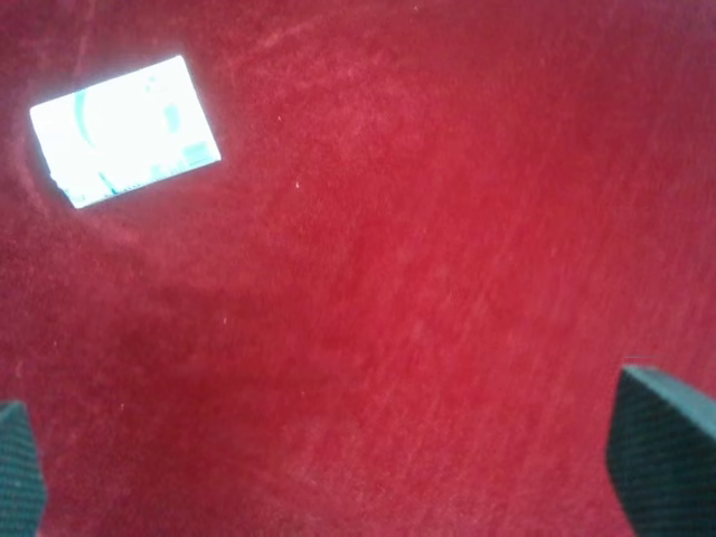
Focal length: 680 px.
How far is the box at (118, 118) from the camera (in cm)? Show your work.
Physical size: about 7.4 cm
Opposite edges: (105, 80), (142, 187)
Apparent size = sqrt((142 - 105)^2 + (187 - 80)^2) = 113 px
Distance from the camera = focal length * physical size / apparent size = 680 * 7.4 / 113 = 44.5 cm
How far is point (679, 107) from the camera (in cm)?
50.1
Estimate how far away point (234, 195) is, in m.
0.485
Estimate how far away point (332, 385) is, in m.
0.419
